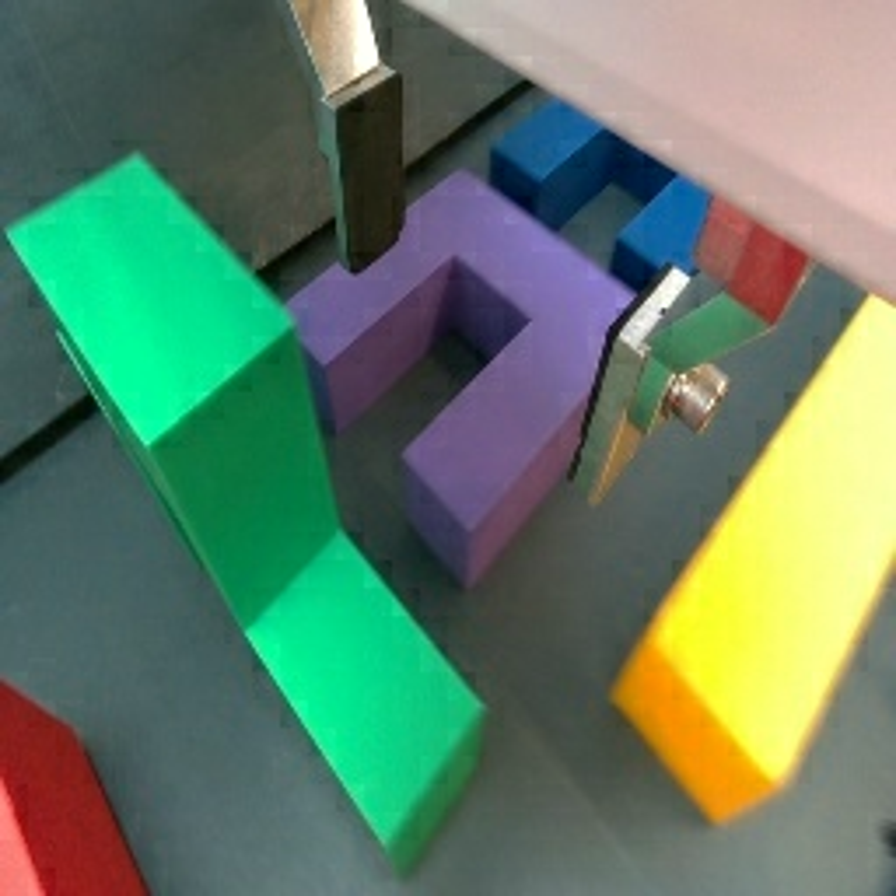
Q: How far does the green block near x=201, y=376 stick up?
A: 3.9 inches
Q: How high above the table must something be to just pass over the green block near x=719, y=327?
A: 4.0 inches
